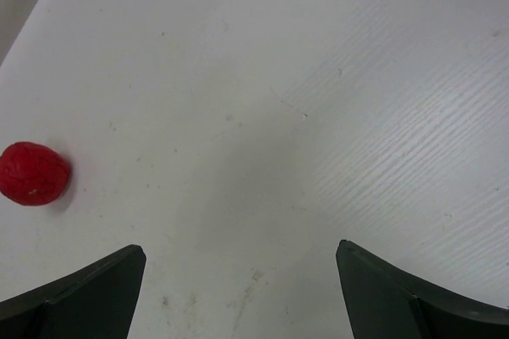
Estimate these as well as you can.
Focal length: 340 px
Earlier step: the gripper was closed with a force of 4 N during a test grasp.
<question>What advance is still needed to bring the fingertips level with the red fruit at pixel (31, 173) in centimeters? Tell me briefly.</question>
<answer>Something like 16.3 centimeters.</answer>
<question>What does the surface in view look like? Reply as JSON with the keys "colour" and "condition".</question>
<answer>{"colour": "white", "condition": "marked with small stains and specks"}</answer>
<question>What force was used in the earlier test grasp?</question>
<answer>The test grasp used a force of 4 N.</answer>
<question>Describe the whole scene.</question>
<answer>A rounded red object rests near the left edge of a pale, slightly stained surface. Two black gripper fingers reach in from the bottom corners, with nothing held between them.</answer>
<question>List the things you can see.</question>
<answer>A rounded red object, two black gripper fingers and a white surface are in view.</answer>
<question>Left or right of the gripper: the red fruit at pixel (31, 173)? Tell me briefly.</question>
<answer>Left, as far as I can tell.</answer>
